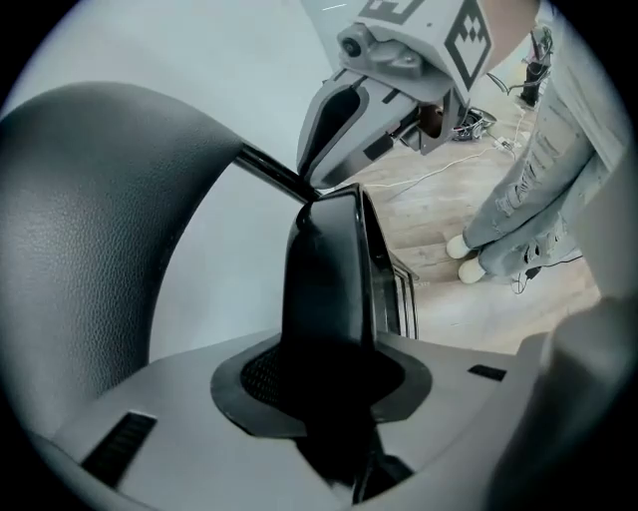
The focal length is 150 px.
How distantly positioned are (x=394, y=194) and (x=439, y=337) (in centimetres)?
78.5

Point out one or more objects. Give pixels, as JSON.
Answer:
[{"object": "padded backrest", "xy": [90, 231]}]

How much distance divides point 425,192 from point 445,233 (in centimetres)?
27.7

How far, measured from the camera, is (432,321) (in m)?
0.54

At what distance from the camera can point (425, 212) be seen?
0.70 m

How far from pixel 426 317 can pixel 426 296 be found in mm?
94

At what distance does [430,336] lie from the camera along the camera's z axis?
520 millimetres

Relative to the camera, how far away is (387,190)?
82.7 centimetres

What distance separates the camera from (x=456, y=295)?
1.724ft

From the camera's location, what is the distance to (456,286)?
1.762 feet

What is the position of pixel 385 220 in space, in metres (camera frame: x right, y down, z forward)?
(0.364, -0.187, 0.770)

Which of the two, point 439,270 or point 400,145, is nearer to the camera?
point 439,270

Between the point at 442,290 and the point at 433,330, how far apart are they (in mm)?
183

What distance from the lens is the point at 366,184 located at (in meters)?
0.89

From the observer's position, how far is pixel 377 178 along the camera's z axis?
88.3 centimetres

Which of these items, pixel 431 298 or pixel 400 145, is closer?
pixel 431 298

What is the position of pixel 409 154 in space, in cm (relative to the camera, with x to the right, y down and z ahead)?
(64.8, -71.6, 86.2)
